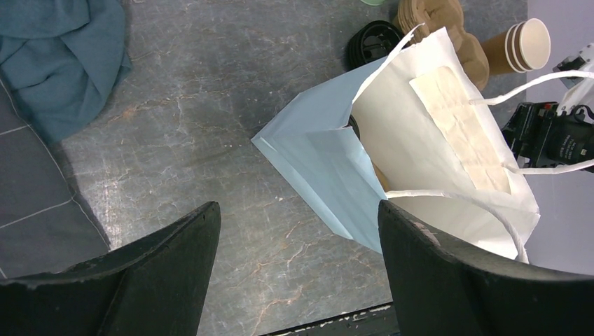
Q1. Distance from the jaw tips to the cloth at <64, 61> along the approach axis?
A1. The cloth at <64, 61> is 8.5 inches ahead.

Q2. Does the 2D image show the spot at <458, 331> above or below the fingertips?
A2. The spot at <458, 331> appears below the fingertips in the 2D image.

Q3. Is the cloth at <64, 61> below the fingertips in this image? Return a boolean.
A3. False.

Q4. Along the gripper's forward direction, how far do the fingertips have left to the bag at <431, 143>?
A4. Still 5.7 inches.

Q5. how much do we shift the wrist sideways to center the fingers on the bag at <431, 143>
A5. Best guess: 5.6 inches to the right.

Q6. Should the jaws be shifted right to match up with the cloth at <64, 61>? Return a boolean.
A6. False

